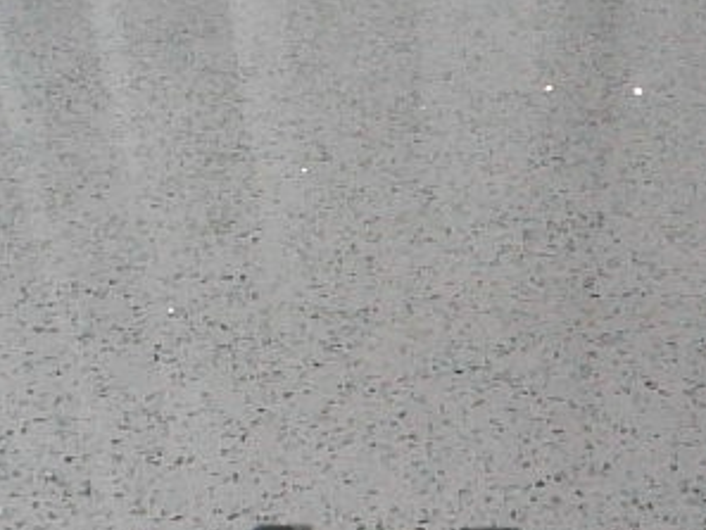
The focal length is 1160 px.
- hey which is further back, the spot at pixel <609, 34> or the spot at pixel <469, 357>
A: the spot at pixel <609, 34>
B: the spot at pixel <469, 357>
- A
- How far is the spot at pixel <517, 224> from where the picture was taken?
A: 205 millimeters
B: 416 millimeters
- B
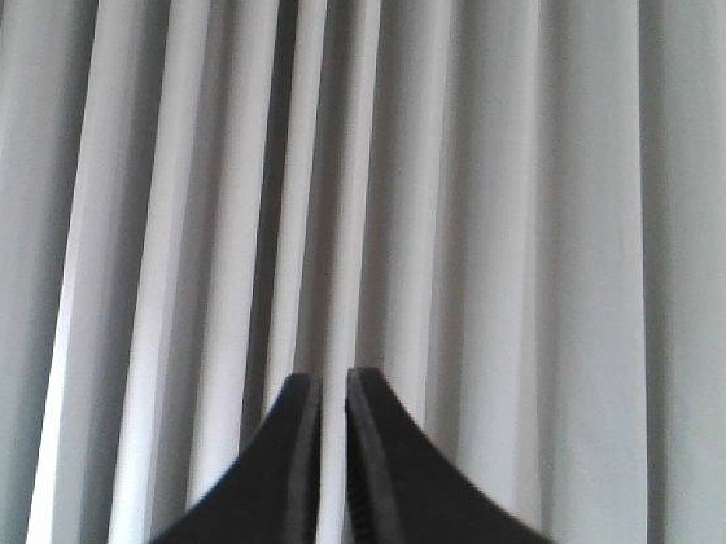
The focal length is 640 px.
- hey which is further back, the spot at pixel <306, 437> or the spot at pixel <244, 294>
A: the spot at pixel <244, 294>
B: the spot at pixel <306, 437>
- A
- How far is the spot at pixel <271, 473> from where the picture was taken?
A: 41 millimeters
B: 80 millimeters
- B
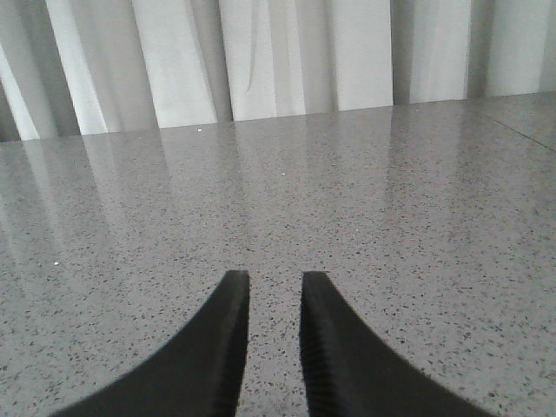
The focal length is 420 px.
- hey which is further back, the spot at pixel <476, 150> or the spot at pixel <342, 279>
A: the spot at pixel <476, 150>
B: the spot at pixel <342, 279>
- A
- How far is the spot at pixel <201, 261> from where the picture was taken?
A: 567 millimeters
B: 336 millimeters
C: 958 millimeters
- B
